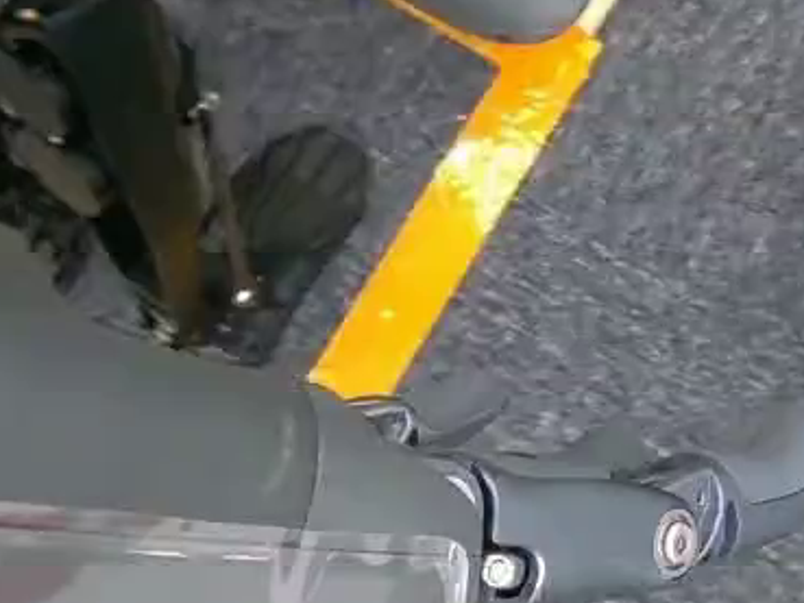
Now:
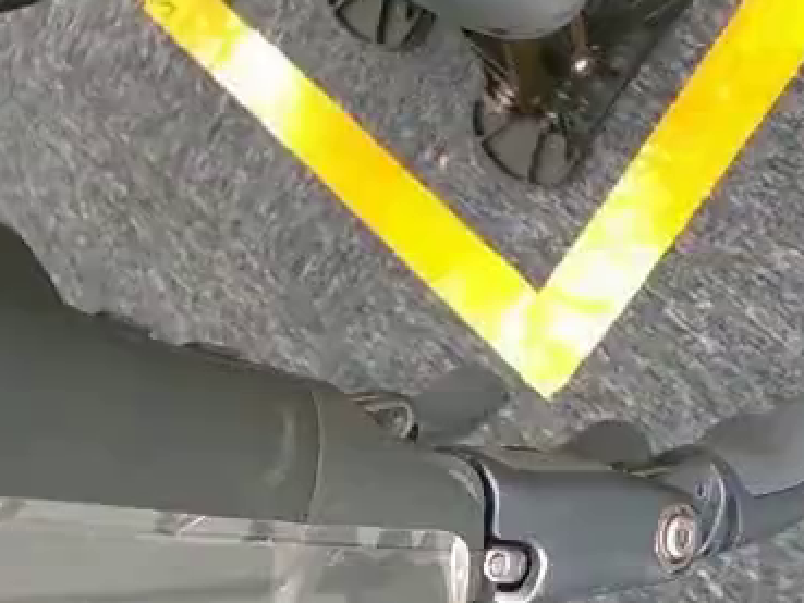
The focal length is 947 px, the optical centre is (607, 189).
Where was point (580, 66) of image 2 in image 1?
[243, 297]
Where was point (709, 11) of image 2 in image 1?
[369, 240]
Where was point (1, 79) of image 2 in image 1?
out of view
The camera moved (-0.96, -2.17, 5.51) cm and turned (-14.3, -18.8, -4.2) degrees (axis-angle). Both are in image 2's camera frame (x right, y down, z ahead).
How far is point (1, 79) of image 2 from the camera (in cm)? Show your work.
In image 1: out of view, so can't triangulate
Depth by eye ≈ 100.4 cm
